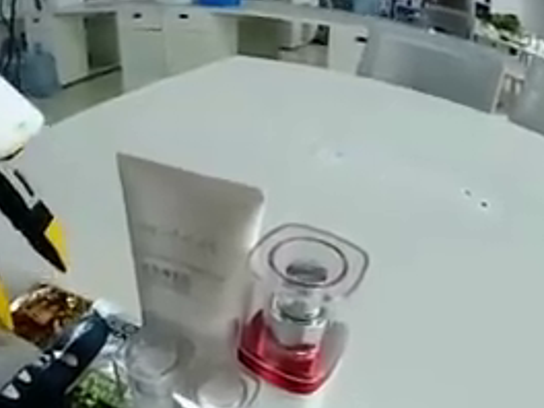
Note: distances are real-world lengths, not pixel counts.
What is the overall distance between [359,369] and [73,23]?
12.855 ft

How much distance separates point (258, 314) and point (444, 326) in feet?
0.87

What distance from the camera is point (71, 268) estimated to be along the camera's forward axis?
0.37m

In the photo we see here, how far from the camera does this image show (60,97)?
324.6 cm

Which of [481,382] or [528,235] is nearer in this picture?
[481,382]

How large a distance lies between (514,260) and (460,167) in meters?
0.24

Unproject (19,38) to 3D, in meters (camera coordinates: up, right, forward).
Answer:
(1.621, -2.170, 3.280)

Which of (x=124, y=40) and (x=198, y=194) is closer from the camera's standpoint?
(x=198, y=194)

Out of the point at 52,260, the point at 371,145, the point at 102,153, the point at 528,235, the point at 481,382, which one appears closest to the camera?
the point at 481,382

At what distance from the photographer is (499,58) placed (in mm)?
1059

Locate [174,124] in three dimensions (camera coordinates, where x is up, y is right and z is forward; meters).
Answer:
(0.136, -0.160, 0.712)

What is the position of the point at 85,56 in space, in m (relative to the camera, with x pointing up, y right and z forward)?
(1.393, -1.598, 3.521)

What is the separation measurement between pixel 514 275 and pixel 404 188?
0.20m

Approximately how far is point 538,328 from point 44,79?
372.7 centimetres

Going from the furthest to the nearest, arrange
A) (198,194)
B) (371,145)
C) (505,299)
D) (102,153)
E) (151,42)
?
(151,42) > (371,145) > (102,153) > (505,299) > (198,194)

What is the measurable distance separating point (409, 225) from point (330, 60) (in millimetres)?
2114

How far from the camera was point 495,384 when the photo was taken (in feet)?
0.99

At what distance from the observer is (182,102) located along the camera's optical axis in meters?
0.82

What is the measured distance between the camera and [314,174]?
58.4 cm

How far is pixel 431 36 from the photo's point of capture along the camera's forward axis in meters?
1.22

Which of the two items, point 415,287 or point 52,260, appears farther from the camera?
point 415,287

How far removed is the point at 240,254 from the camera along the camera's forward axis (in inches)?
5.94

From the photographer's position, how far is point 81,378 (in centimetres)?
26.6
